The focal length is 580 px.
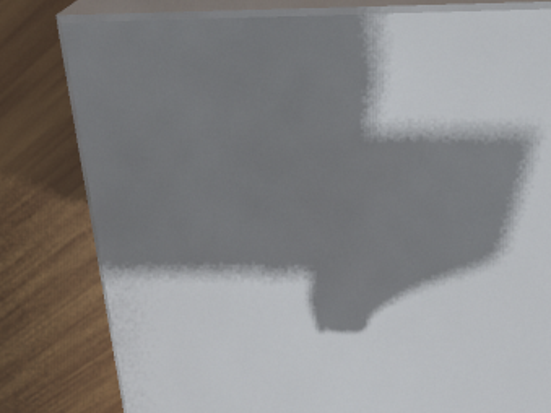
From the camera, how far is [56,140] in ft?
0.377

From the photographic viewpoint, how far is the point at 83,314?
0.135 metres

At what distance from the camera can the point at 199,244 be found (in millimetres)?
93

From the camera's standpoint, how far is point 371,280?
0.323 ft

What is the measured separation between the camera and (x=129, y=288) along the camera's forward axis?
9.6 centimetres

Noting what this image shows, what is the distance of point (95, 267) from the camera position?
13.0 cm

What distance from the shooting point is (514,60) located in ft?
0.272

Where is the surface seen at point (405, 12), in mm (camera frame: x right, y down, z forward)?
(17, -25, 79)

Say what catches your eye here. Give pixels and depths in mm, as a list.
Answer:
- box (428, 257): 97 mm

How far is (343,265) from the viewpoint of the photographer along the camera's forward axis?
0.097m
